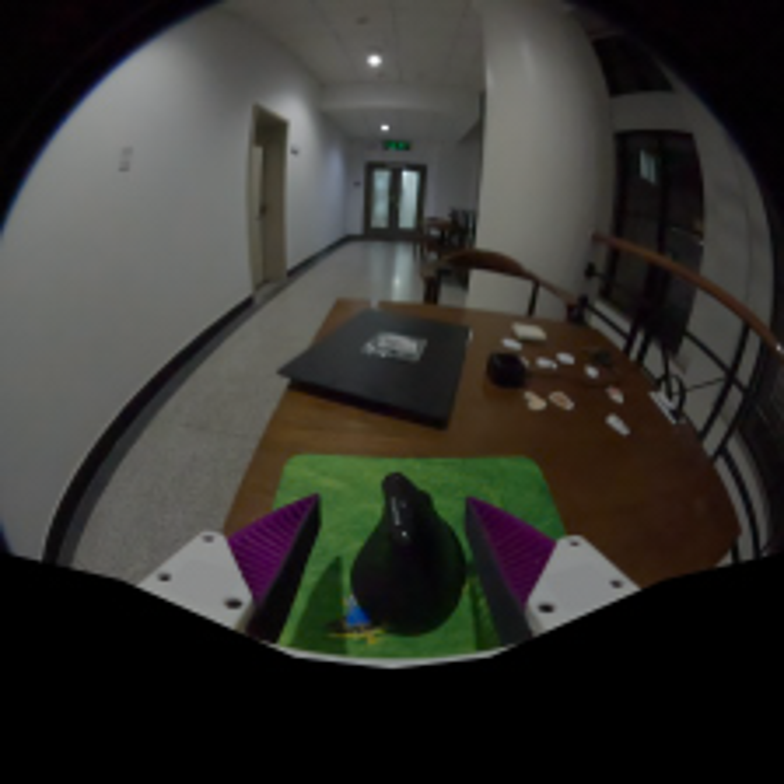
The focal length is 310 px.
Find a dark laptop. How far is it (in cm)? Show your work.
Pixel: (390, 362)
Opposite edges: (320, 343), (456, 377)
Apparent size = √((456 − 320)² + (377 − 343)²) = 140 px
True size ≈ 20.8 cm
Depth = focal length × true size ÷ apparent size = 310 × 20.8 ÷ 140 = 46.1 cm
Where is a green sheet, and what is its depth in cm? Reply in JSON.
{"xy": [348, 488], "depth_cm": 26.2}
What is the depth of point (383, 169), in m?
5.435
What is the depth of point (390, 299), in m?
3.039
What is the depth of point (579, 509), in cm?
24.4
